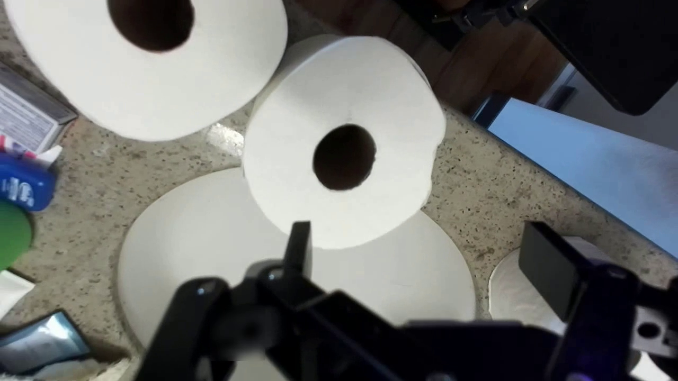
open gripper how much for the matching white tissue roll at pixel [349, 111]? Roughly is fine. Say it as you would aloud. twelve centimetres
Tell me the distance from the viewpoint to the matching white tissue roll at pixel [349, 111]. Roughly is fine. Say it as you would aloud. twenty-three centimetres
